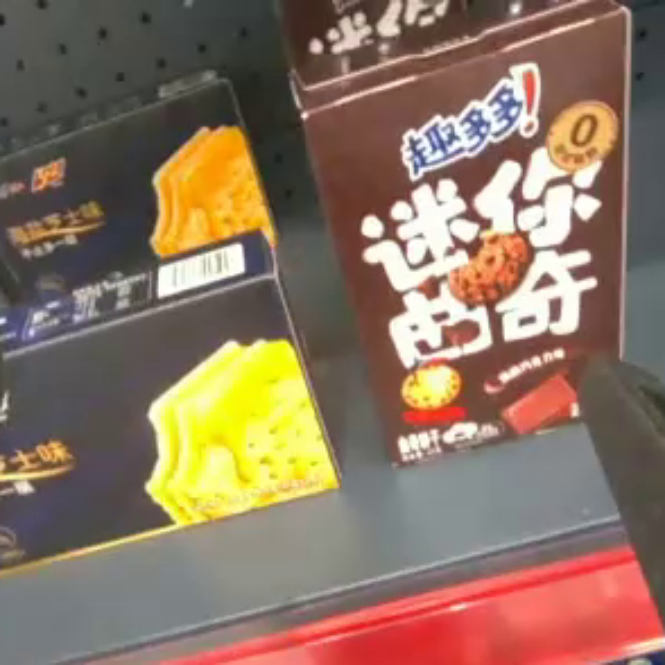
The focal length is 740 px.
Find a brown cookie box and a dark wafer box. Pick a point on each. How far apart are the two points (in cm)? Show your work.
Brown cookie box: pixel (482, 249), depth ≈ 23.4 cm
Dark wafer box: pixel (154, 430), depth ≈ 27.1 cm
Gap across the image ≈ 12.2 cm
Depth gap = 27.1 - 23.4 = 3.7 cm
Distance = √(gap across the image² + depth gap²) = √(12.2² + 3.7²) = 12.7 cm
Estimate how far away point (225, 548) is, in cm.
29.5
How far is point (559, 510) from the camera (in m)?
0.261
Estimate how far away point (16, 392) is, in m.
0.257
